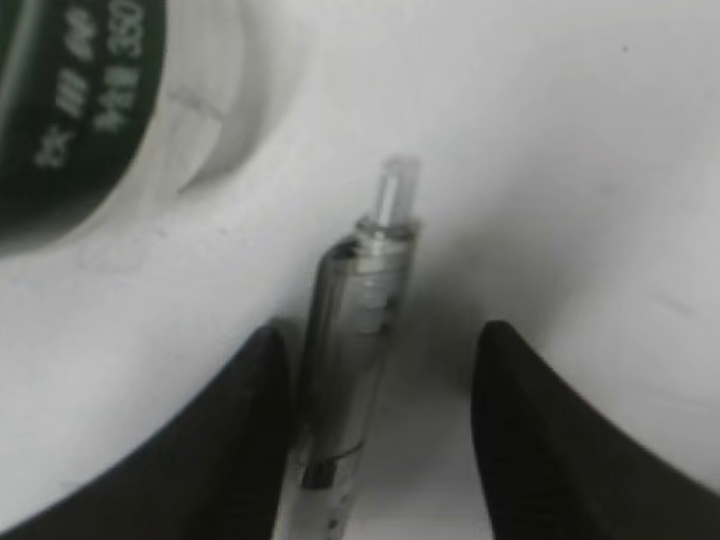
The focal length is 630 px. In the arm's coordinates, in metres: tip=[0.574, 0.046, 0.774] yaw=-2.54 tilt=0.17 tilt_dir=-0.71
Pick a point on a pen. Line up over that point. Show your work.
Pen: pixel (355, 346)
Where the gripper would land: (383, 377)
Offset right in the picture ≈ -0.005 m
Offset up in the picture ≈ 0.013 m
Picture right, in the arm's axes = (cos(yaw), sin(yaw)) = (cos(-2.54), sin(-2.54)) = (-0.824, -0.566)
Picture up, in the arm's axes = (-sin(yaw), cos(yaw)) = (0.566, -0.824)
Move = offset right · picture right + offset up · picture up = -0.005 · (-0.824, -0.566) + 0.013 · (0.566, -0.824) = (0.011, -0.008) m
New position = tip + move = (0.574, 0.046) + (0.011, -0.008) = (0.585, 0.038) m
Distance to move = √(0.011² + (-0.008)²) = 0.014 m
Lined up before moving (within 0.02 m)? 0.014 < 0.02, so yes
